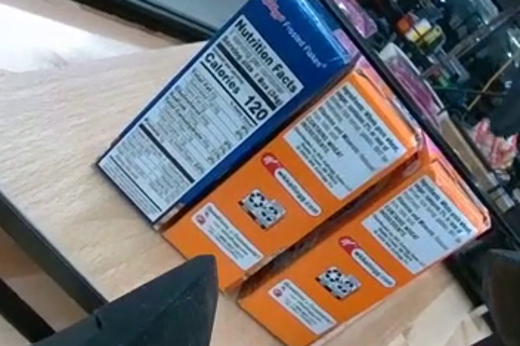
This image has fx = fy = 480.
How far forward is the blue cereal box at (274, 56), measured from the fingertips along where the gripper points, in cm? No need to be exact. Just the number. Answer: 9
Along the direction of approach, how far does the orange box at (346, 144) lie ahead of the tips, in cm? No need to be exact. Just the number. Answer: 8
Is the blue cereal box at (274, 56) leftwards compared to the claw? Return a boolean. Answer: True
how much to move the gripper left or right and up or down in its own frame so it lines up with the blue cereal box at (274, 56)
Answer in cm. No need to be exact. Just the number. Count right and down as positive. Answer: [-2, -4]
